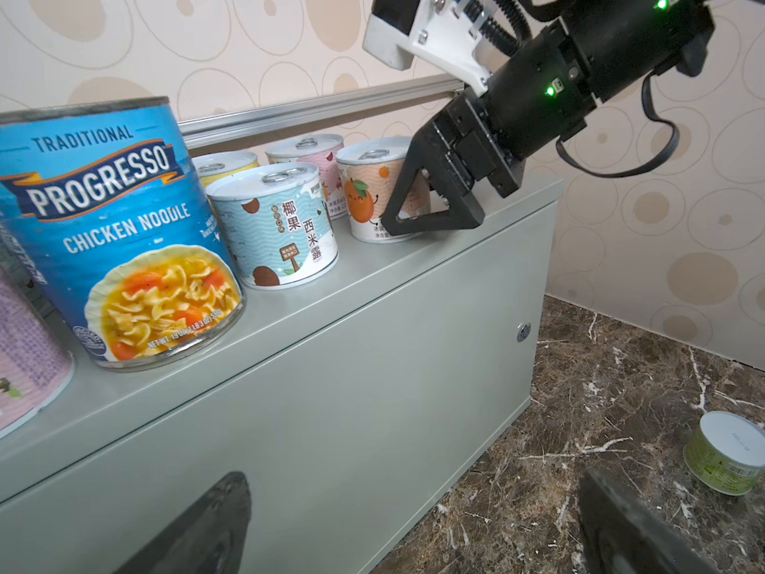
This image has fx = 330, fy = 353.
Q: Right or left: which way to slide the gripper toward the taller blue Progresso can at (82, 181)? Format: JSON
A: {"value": "left"}
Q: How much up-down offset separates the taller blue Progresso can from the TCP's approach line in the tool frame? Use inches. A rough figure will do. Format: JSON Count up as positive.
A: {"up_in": 3}
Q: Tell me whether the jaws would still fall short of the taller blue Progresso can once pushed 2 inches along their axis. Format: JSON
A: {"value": true}
